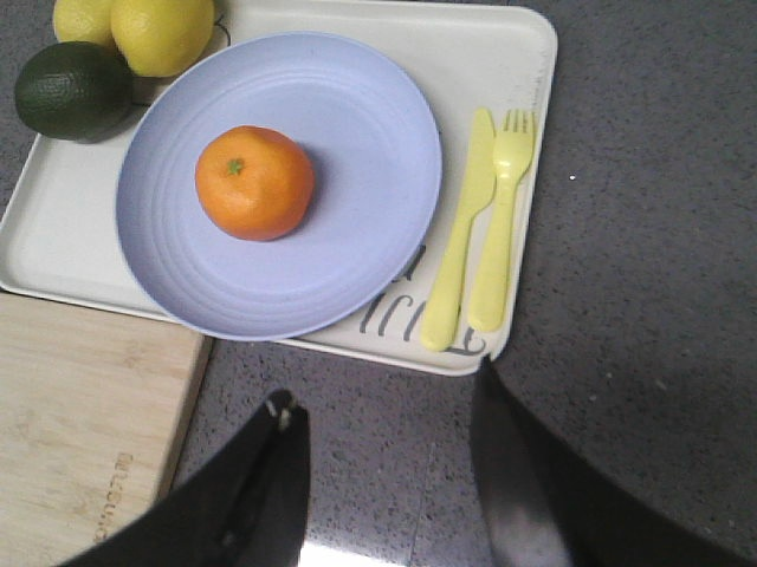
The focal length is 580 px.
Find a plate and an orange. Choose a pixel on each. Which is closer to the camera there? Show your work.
Plate: pixel (324, 89), depth ≈ 43.2 cm
Orange: pixel (253, 174), depth ≈ 35.0 cm
Depths: 35.0 < 43.2
Closer: orange
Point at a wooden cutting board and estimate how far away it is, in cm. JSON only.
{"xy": [98, 384], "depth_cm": 38.2}
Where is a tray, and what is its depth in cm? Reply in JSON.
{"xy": [471, 56], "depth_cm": 42.0}
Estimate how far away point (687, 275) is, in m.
0.35
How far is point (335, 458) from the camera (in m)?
0.35
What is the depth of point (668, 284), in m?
0.35
